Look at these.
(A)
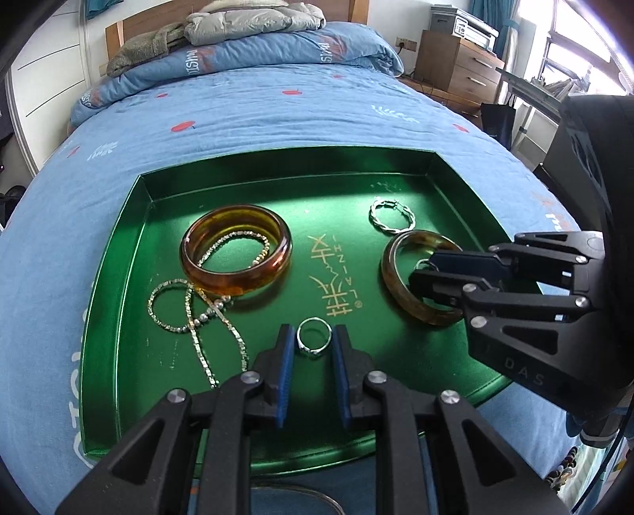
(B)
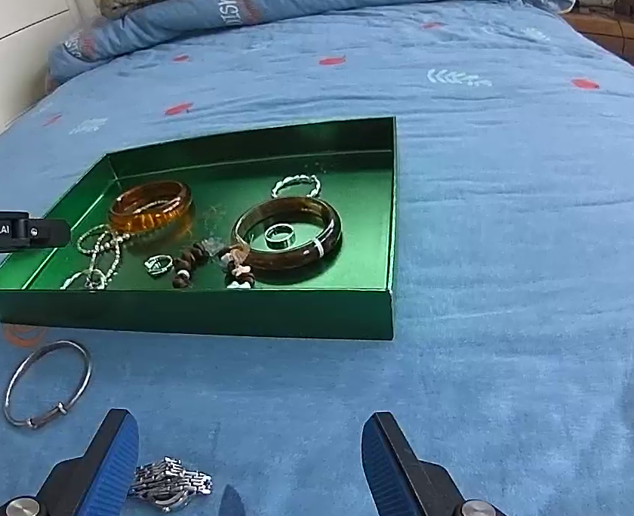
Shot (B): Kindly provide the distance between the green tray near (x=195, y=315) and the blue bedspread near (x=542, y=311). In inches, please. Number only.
7.7

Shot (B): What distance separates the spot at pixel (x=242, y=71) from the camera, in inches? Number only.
29.0

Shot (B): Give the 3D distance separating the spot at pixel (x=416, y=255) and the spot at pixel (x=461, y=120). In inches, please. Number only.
9.2

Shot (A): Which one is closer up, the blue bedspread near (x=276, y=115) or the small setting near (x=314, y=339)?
small setting

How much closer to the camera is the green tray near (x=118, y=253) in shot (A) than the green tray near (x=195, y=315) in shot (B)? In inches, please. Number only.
4.8

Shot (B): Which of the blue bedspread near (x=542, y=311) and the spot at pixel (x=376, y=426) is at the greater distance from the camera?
blue bedspread near (x=542, y=311)

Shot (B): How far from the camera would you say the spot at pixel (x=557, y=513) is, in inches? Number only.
6.0

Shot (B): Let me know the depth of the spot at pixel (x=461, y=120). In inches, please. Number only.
17.9

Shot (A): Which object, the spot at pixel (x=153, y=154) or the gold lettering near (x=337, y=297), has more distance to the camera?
spot at pixel (x=153, y=154)

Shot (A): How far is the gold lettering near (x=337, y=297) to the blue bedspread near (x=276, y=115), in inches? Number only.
12.7

